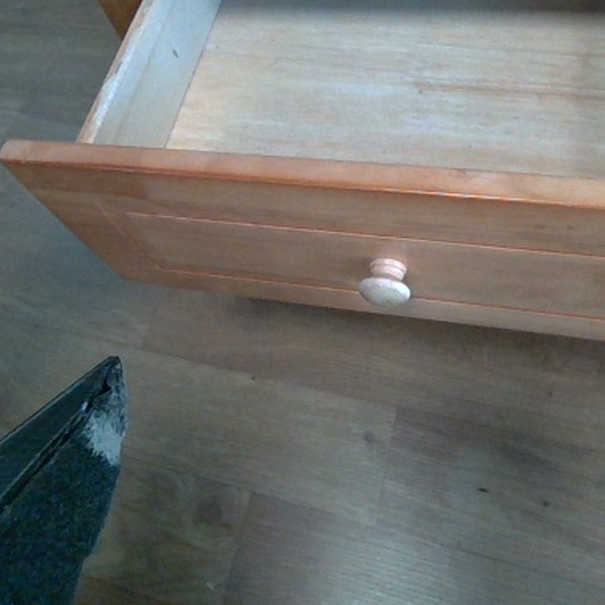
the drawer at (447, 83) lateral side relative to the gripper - Right
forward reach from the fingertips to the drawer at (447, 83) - 32.5 centimeters
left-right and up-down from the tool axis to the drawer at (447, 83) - Right by 7.2 centimeters, down by 5.1 centimeters
